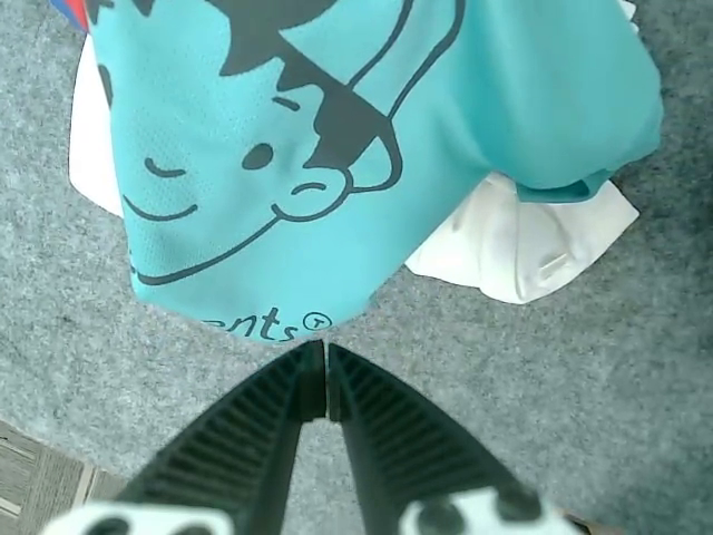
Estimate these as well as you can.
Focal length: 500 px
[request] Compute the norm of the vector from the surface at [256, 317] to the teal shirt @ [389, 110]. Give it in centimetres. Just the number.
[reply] 9.7
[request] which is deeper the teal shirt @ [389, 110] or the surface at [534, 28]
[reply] teal shirt @ [389, 110]
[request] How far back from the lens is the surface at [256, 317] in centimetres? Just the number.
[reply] 20.0
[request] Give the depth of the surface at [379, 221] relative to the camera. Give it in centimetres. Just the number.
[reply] 17.3
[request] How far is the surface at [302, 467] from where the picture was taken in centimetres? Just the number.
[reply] 27.3
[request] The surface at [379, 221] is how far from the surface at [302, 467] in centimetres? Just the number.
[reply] 16.3
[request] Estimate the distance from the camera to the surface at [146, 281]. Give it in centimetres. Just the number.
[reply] 15.5
